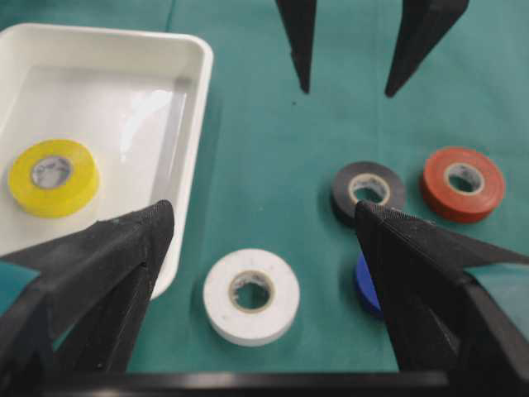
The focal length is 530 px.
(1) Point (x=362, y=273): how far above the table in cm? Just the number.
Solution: 2
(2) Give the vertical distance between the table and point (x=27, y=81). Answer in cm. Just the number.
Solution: 0
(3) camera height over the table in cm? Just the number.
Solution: 41
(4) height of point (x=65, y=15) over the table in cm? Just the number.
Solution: 0
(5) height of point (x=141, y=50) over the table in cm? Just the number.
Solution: 3
